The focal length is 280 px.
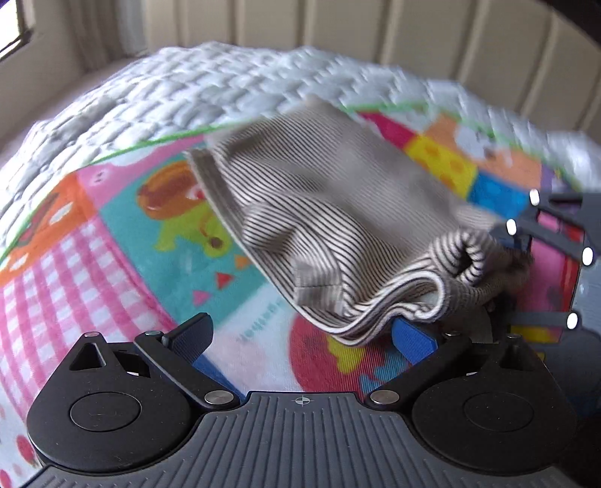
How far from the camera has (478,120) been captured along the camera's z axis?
420 mm

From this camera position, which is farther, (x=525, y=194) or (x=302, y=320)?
(x=525, y=194)

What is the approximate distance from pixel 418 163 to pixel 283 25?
1.648ft

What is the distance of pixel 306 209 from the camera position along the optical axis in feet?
0.66

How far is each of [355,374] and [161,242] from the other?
7.60 inches

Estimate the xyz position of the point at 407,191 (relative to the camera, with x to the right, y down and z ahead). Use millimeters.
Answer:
(90, -49, 224)

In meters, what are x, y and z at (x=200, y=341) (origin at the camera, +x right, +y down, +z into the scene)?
(-0.047, 0.043, 0.119)

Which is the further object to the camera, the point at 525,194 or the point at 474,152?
the point at 474,152

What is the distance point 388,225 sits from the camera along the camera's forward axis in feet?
0.67

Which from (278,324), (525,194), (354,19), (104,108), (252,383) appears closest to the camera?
(252,383)

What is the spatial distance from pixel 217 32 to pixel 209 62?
166mm

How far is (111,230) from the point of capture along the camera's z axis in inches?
9.10

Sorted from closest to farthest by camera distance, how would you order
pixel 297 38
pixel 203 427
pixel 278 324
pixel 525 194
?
pixel 203 427 → pixel 278 324 → pixel 525 194 → pixel 297 38

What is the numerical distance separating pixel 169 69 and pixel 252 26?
23.0 centimetres

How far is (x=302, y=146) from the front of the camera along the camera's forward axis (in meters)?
0.25

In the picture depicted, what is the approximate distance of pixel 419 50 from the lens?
0.46m

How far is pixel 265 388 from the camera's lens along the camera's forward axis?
0.555 feet

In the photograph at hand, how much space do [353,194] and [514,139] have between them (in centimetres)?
44.6

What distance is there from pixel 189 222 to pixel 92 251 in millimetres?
104

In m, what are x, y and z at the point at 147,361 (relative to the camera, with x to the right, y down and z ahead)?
(-0.050, 0.036, 0.076)

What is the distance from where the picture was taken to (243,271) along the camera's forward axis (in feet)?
0.72

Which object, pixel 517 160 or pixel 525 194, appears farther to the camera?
pixel 517 160

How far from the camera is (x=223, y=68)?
0.48 meters
